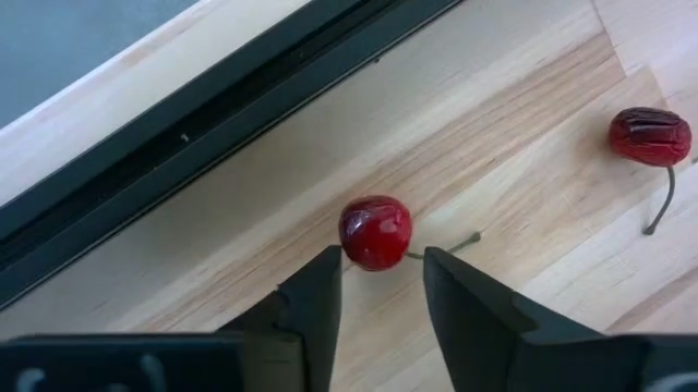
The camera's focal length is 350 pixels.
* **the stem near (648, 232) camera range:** 0.13 meters
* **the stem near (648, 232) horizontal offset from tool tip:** right by 0.10 meters
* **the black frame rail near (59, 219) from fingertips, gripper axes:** left by 0.09 meters, up by 0.02 meters and back by 0.01 meters
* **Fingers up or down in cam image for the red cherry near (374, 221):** up
